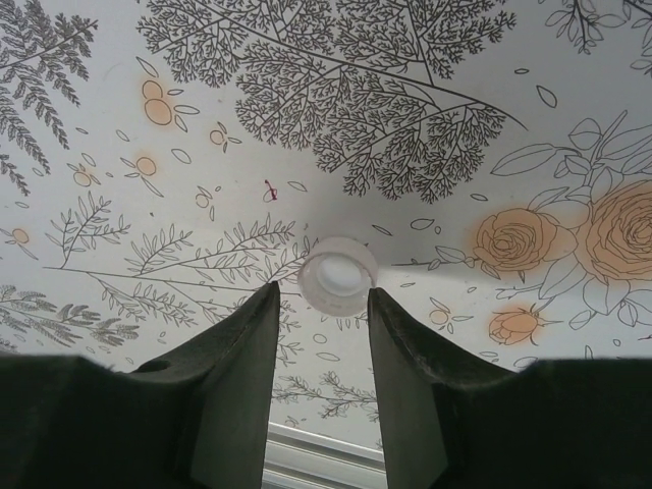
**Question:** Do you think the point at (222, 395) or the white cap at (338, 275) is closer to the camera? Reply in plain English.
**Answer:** Between the point at (222, 395) and the white cap at (338, 275), the lens is nearest to the point at (222, 395).

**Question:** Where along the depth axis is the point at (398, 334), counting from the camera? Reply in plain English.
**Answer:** The depth at the point at (398, 334) is 96 millimetres.

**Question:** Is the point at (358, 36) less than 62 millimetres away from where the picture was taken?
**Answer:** Nope

